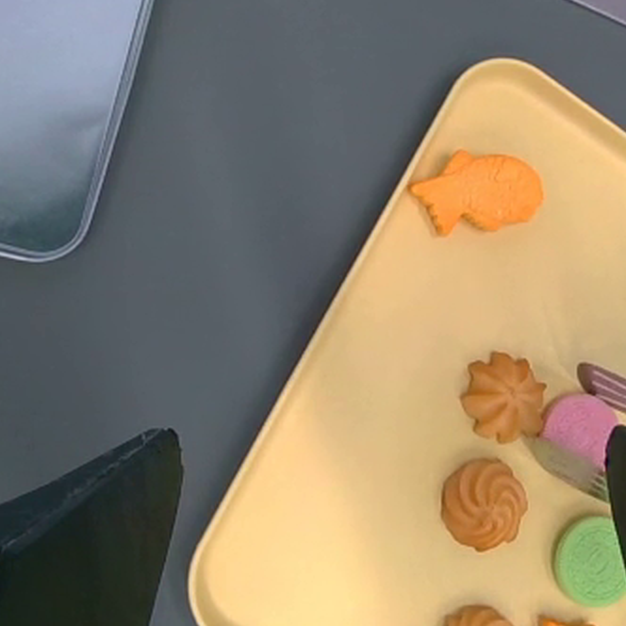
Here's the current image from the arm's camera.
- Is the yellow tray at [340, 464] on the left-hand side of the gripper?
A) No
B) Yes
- B)
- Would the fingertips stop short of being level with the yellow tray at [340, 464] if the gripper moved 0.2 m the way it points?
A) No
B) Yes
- A)
